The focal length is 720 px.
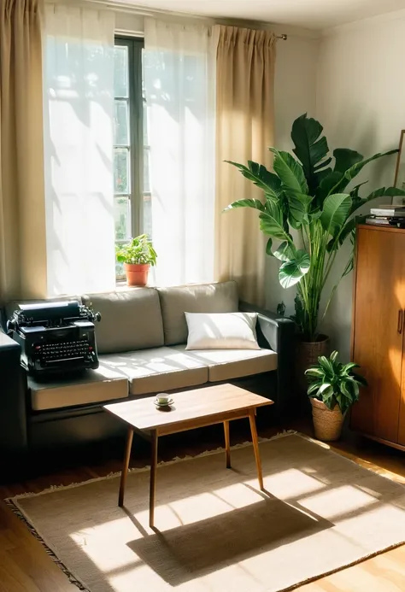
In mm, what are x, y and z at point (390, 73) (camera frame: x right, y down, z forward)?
(1203, -1425, 4621)

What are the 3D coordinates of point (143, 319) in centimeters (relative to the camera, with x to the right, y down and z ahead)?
(-38, 15, 462)

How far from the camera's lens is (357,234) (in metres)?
4.25

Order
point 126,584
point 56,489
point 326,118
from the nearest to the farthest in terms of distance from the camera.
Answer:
1. point 126,584
2. point 56,489
3. point 326,118

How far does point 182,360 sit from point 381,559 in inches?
68.3

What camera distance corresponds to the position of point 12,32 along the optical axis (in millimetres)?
4070

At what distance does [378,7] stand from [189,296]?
218cm

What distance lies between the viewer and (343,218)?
4418 mm

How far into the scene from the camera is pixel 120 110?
187 inches

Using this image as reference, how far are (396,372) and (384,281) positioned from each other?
1.72 feet

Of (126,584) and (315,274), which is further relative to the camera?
(315,274)

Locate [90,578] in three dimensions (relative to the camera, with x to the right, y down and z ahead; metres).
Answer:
(-0.44, 1.12, 2.85)

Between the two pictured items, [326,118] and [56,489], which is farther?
[326,118]

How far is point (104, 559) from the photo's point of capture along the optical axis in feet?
9.82

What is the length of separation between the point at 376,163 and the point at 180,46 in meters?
1.50

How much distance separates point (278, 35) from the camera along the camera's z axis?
5074 mm

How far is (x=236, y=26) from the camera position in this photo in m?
4.93

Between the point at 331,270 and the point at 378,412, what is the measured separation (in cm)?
130

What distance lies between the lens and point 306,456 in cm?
414

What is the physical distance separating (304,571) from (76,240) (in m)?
2.48

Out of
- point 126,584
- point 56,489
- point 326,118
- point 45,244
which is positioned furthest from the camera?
point 326,118

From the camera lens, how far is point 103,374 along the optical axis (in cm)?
397

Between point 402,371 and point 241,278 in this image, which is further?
point 241,278
